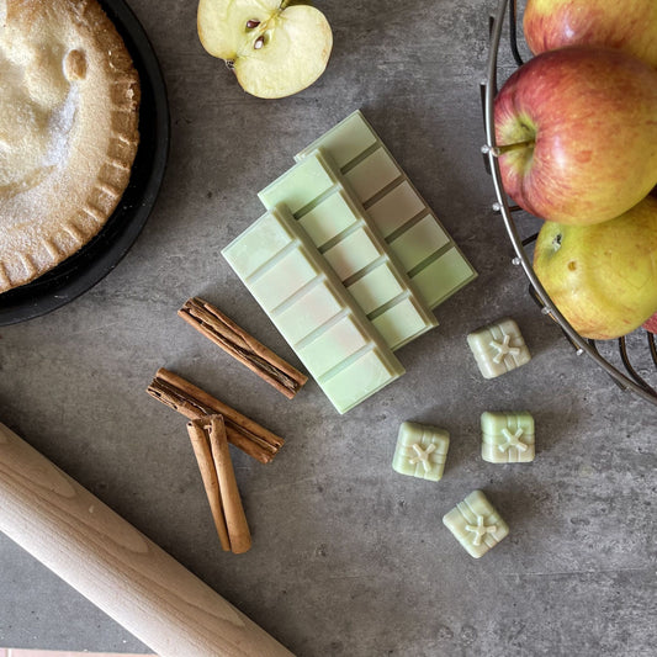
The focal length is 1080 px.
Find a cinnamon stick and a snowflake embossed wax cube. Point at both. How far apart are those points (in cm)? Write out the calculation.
Cinnamon stick: pixel (228, 488), depth ≈ 60.7 cm
Snowflake embossed wax cube: pixel (476, 524), depth ≈ 60.2 cm
Offset across the image ≈ 13.9 cm
Depth offset = 60.7 − 60.2 = 0.5 cm
Distance = √(offset across the image² + depth offset²) = √(13.9² + 0.5²) = 13.9 cm
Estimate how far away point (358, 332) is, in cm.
58.2
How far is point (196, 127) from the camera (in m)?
0.605
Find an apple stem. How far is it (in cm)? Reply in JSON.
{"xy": [510, 147], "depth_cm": 49.5}
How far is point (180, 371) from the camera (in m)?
0.615
